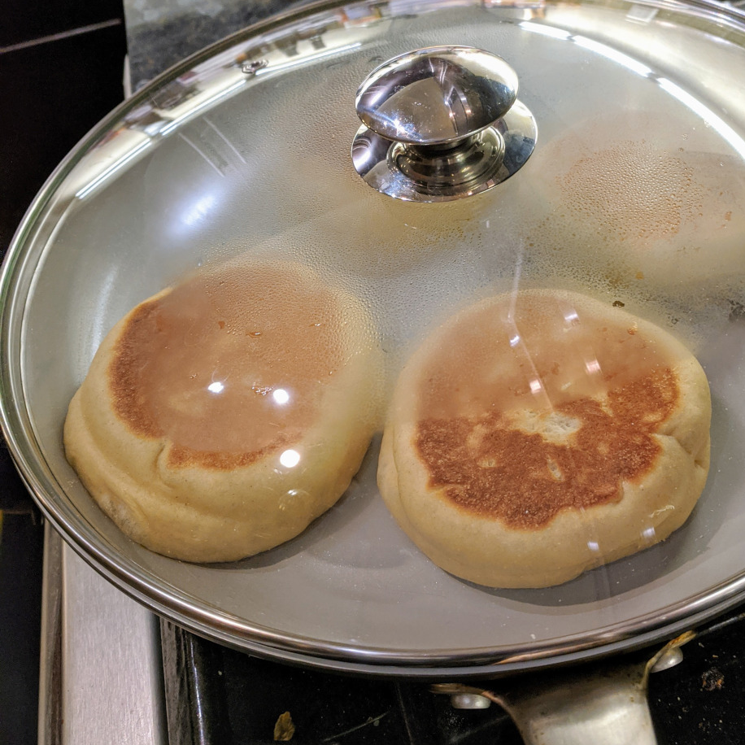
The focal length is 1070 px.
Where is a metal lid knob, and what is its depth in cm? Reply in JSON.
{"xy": [441, 124], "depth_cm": 34.8}
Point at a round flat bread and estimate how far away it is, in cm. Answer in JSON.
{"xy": [545, 440], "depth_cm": 31.0}
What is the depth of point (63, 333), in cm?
35.7
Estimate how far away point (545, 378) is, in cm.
31.6
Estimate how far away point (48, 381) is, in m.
0.345
